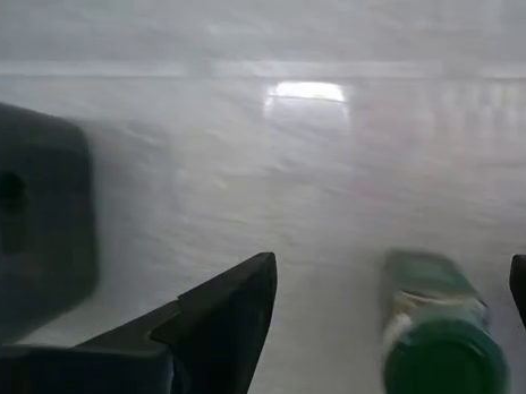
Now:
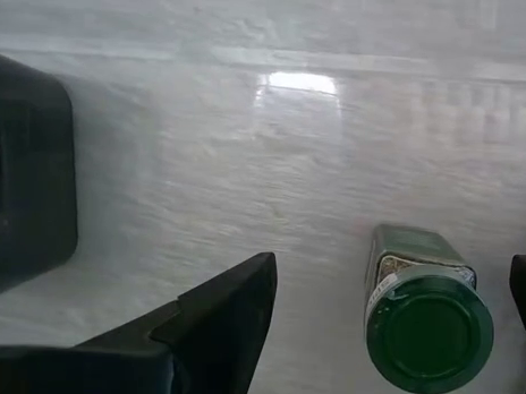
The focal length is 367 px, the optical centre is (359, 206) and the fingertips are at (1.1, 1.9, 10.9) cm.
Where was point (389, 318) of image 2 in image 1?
[404, 362]
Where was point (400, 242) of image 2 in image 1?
[411, 276]
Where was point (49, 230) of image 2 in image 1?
[72, 269]
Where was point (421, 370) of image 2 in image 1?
out of view
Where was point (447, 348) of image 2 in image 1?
[462, 391]
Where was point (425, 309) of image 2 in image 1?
[438, 352]
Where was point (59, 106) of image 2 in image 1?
[75, 150]
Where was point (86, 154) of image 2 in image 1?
[103, 193]
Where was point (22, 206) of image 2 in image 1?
[46, 248]
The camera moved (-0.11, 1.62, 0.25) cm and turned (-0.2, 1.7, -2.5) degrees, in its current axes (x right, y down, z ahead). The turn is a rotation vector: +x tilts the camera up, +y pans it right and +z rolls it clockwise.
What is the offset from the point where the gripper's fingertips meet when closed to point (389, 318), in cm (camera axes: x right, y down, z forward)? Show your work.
Match in image 1: (404, 362)
Lens distortion: small
Without the rotation = (404, 362) rotated by (0.2, -1.7, 2.5) degrees = (386, 362)
Disparity in y = 362 - 318 = 44 px
Pixels from centre = 362 - 206 = 156 px
Depth = (focal length * move down - pixels from centre * move ahead) / disparity = (367 * 1.62 - 156 * 0.25) / 44 = (594.54 - 39) / 44 = 555.54 / 44 = 12.6 cm
Right of the camera = (x - centre x) * depth / focal length = (389 - 359) * 12.6 / 367 = 1.0 cm
Down from the camera = (y - centre y) * depth / focal length = (318 - 206) * 12.6 / 367 = 3.8 cm
From the fingertips = (right, down, depth) - fingertips = (1.0, 3.8, 12.6) - (1.1, 1.9, 10.9) = (-0.1, 1.9, 1.7) cm
Is that point where the fingertips would close? no
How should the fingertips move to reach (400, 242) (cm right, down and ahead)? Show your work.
Match in image 1: (411, 276)
Lens distortion: small
Without the rotation = (411, 276) rotated by (0.2, -1.7, 2.5) degrees = (397, 276)
Disparity in y = 276 - 242 = 34 px
Pixels from centre = 276 - 206 = 70 px
Depth = (focal length * move down - pixels from centre * move ahead) / disparity = (367 * 1.62 - 70 * 0.25) / 34 = (594.54 - 17.5) / 34 = 577.04 / 34 = 17.0 cm
Right of the camera = (x - centre x) * depth / focal length = (400 - 359) * 17.0 / 367 = 1.9 cm
Down from the camera = (y - centre y) * depth / focal length = (242 - 206) * 17.0 / 367 = 1.7 cm
From the fingertips = (right, down, depth) - fingertips = (1.9, 1.7, 17.0) - (1.1, 1.9, 10.9) = (0.8, -0.2, 6.1) cm
Is that point where the fingertips would close? no
